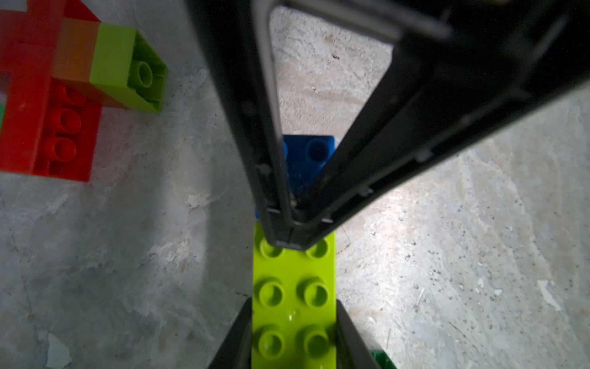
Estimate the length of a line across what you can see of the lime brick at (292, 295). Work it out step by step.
True span ≈ 3.1 cm
Edge pixels: (253, 295), (335, 295)
Apparent span = 335 - 253 = 82 px
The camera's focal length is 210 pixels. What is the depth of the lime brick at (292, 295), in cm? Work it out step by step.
Distance from the camera = focal length * true span / apparent span = 210 * 3.1 / 82 = 7.9 cm
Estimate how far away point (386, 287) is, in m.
0.136
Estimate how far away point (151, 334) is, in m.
0.128
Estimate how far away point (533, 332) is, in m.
0.138
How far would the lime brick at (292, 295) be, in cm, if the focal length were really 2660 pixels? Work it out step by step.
Distance from the camera = focal length * true span / apparent span = 2660 * 3.1 / 82 = 100.6 cm
